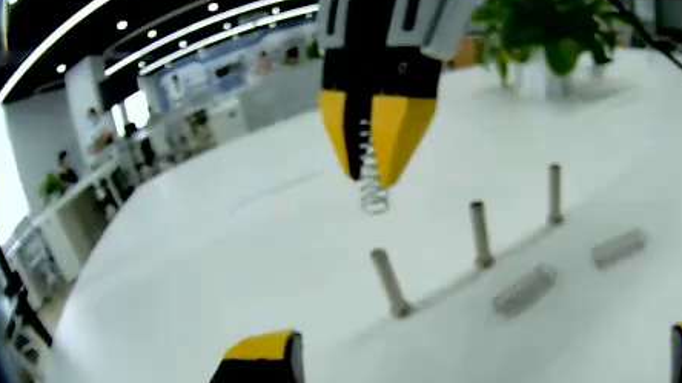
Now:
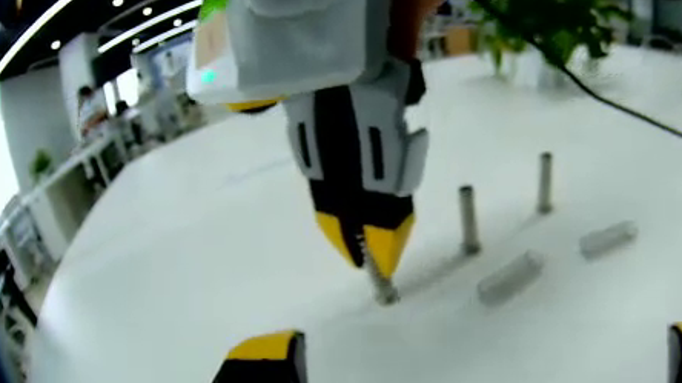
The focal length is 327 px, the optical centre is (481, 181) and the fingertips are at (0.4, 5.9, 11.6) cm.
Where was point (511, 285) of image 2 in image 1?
[524, 297]
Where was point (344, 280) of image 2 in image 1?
[358, 297]
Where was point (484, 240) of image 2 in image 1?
[497, 254]
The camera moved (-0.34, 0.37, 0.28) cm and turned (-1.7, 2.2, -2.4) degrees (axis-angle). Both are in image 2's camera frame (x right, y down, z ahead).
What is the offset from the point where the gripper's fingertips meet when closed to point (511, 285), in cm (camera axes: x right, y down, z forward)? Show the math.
Same point in image 1: (524, 297)
Lens distortion: small
Corrected for the turn = (524, 297) rotated by (1.7, -2.2, 2.4) degrees = (506, 287)
Disparity in x = 506 - 511 = -5 px, too small to triangulate
Depth ~ 22.5 cm
Right of the camera ~ 2.1 cm
Down from the camera ~ 7.4 cm
Offset = (right, down, depth) - fingertips = (2.1, 7.4, 22.5) - (0.4, 5.9, 11.6) = (1.7, 1.5, 10.9) cm
Between the fingers? no
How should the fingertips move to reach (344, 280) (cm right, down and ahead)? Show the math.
Same point in image 1: (358, 297)
Lens distortion: too large to triangulate
Depth ~ 23.6 cm
Right of the camera ~ -10.9 cm
Down from the camera ~ 7.9 cm
Offset = (right, down, depth) - fingertips = (-10.9, 7.9, 23.6) - (0.4, 5.9, 11.6) = (-11.3, 2.0, 12.0) cm
Between the fingers? no
